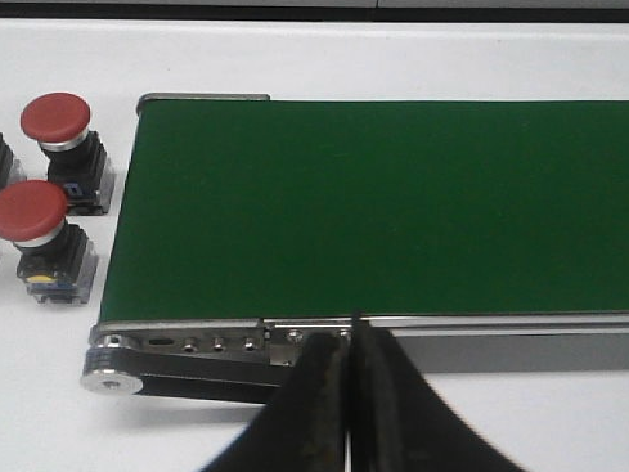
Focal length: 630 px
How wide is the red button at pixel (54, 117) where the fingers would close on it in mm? 38
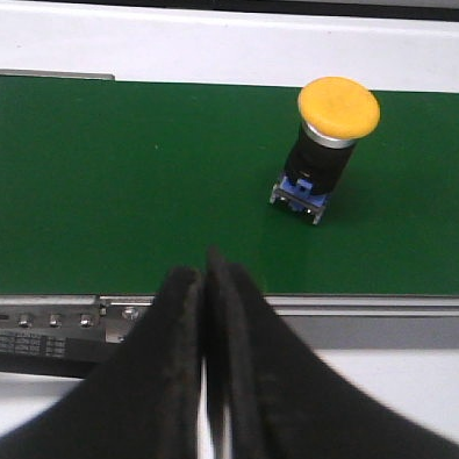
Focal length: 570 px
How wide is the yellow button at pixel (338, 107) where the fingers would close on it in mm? 37
